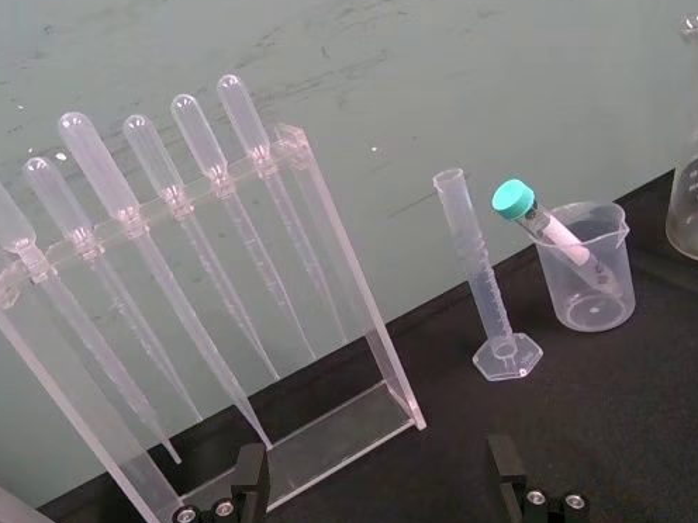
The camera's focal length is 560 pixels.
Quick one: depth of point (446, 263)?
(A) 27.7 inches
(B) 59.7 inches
(A)
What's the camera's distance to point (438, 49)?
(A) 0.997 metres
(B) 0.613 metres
(B)
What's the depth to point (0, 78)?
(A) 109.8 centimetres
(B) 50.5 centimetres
(B)
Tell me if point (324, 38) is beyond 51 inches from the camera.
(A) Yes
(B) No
(B)
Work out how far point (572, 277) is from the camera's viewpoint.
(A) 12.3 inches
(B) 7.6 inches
(A)
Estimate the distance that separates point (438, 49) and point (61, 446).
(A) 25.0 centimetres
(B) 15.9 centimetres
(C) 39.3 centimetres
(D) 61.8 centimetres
(D)
